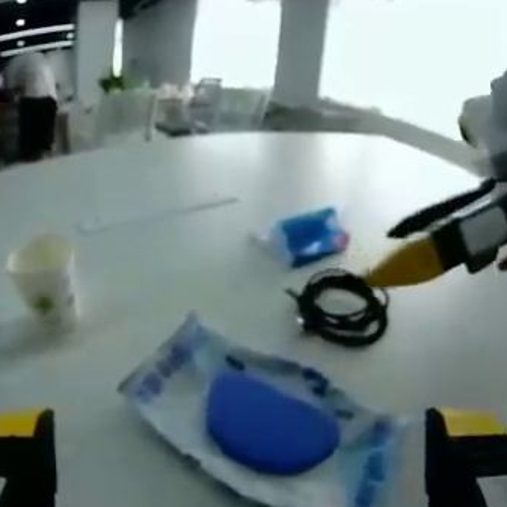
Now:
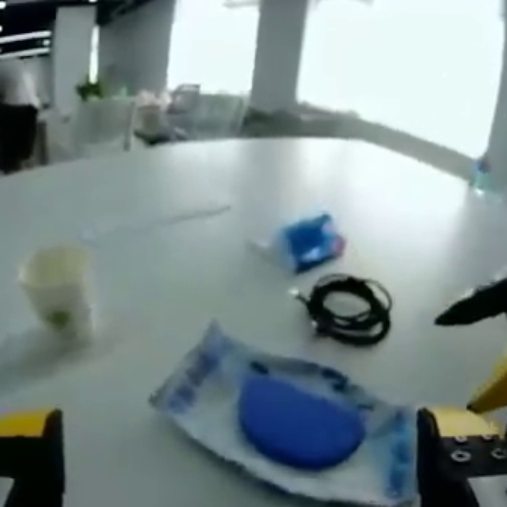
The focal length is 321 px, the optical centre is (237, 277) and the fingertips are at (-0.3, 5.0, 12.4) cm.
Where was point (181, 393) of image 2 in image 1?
[148, 383]
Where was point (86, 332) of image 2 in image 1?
[70, 319]
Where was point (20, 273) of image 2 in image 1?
[9, 261]
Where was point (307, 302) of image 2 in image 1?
[297, 298]
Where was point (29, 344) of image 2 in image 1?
[18, 330]
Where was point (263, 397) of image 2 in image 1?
[234, 394]
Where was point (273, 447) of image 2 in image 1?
[237, 448]
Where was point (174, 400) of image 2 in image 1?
[141, 390]
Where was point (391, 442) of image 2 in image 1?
[365, 455]
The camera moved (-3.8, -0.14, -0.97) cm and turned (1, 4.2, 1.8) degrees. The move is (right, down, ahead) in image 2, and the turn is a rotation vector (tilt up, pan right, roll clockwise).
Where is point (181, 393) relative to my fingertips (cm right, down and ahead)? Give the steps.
Match in image 1: (148, 383)
Lens distortion: small
With the camera's turn undone = (148, 383) rotated by (-1, -4.2, -1.8) degrees = (125, 395)
Disparity in x = 125 - 181 = -56 px
Pixels from centre = 125 - 237 = -112 px
Depth = (focal length · move right - pixels from centre · move ahead) / disparity = (321 · (-3.8) - (-112) · (-0.97)) / (-56) = (-1219.8 - 108.64) / (-56) = -1328.44 / (-56) = 23.7 cm
Right of the camera ≈ -4.5 cm
Down from the camera ≈ 9.2 cm
Offset = (right, down, depth) - fingertips = (-4.5, 9.2, 23.7) - (-0.3, 5.0, 12.4) = (-4.2, 4.2, 11.3) cm
Between the fingers? no
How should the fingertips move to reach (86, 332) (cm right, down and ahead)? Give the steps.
Match in image 1: (70, 319)
Lens distortion: too large to triangulate
Estimated depth ≈ 28.4 cm
Right of the camera ≈ -14.7 cm
Down from the camera ≈ 5.3 cm
Offset = (right, down, depth) - fingertips = (-14.7, 5.3, 28.4) - (-0.3, 5.0, 12.4) = (-14.4, 0.3, 16.0) cm
Between the fingers? no
